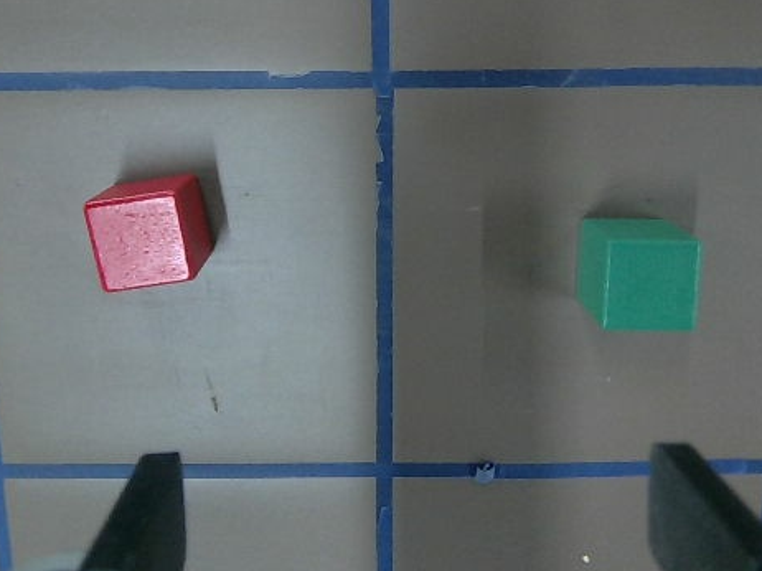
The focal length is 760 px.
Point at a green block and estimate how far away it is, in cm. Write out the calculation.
Location: (637, 263)
Endpoints: (577, 273), (699, 276)
Apparent size = sqrt((699 - 577)**2 + (276 - 273)**2) = 122 px
True size ~ 6.4 cm
Distance from the camera = focal length * true size / apparent size = 760 * 6.4 / 122 = 39.9 cm
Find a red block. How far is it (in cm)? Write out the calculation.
Location: (150, 233)
Endpoints: (92, 244), (207, 221)
Apparent size = sqrt((207 - 92)**2 + (244 - 221)**2) = 117 px
True size ~ 6.4 cm
Distance from the camera = focal length * true size / apparent size = 760 * 6.4 / 117 = 41.6 cm
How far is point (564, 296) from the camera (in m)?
0.450
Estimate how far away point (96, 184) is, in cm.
43.8
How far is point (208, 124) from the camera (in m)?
0.431
